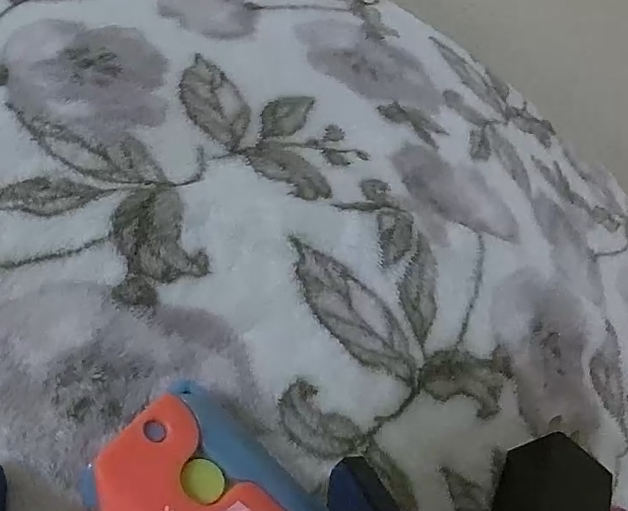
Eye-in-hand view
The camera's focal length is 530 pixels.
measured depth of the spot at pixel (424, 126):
24.0 centimeters
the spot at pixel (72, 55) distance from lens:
17.4 centimeters
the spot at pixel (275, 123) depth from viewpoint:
19.6 centimeters
